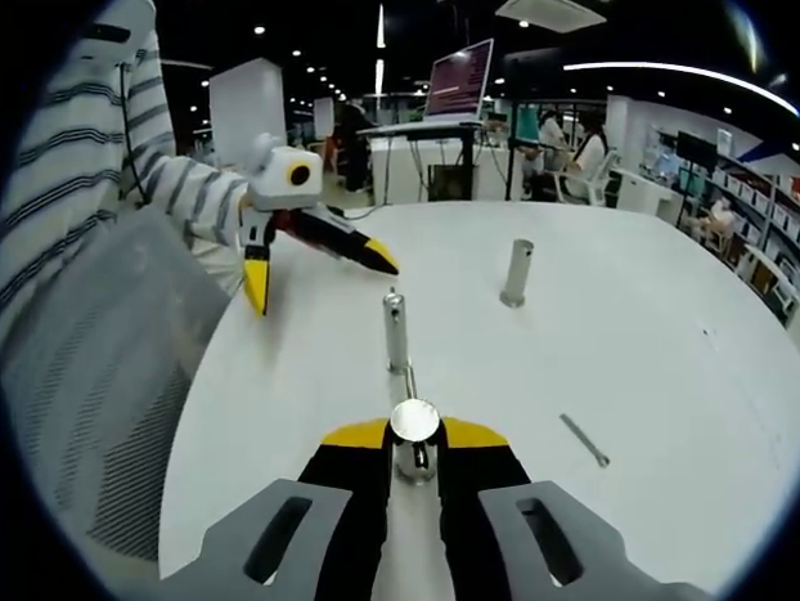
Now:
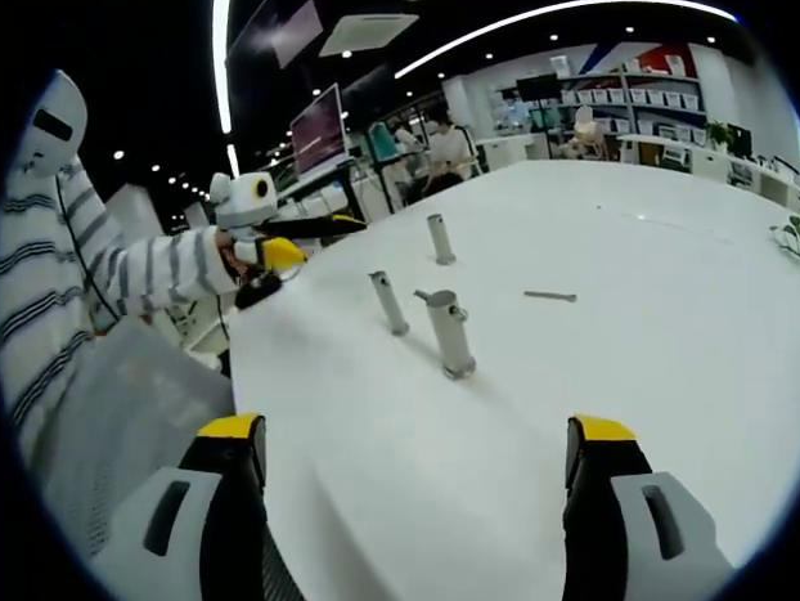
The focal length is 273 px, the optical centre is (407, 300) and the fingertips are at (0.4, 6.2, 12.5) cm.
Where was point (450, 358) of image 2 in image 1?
[406, 466]
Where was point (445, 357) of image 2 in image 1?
[402, 460]
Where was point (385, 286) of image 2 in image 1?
[397, 321]
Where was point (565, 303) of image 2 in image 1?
[594, 463]
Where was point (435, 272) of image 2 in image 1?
[491, 310]
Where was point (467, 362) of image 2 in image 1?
[424, 473]
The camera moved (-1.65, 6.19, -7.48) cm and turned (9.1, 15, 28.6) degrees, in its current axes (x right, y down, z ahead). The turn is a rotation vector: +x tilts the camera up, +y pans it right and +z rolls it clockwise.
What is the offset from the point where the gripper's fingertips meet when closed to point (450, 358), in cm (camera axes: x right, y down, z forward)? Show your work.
In image 1: (406, 466)
Lens distortion: too large to triangulate
Depth ~ 18.6 cm
Right of the camera = (x - centre x) * depth / focal length = (450 - 407) * 18.6 / 273 = 2.9 cm
Down from the camera = (y - centre y) * depth / focal length = (358 - 300) * 18.6 / 273 = 4.0 cm
Offset = (right, down, depth) - fingertips = (2.9, 4.0, 18.6) - (0.4, 6.2, 12.5) = (2.5, -2.2, 6.1) cm
Between the fingers? no
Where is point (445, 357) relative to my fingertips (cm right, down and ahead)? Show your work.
In image 1: (402, 460)
Lens distortion: too large to triangulate
Depth ~ 18.9 cm
Right of the camera = (x - centre x) * depth / focal length = (445 - 407) * 18.9 / 273 = 2.6 cm
Down from the camera = (y - centre y) * depth / focal length = (357 - 300) * 18.9 / 273 = 3.9 cm
Offset = (right, down, depth) - fingertips = (2.6, 3.9, 18.9) - (0.4, 6.2, 12.5) = (2.2, -2.3, 6.4) cm
Between the fingers? no
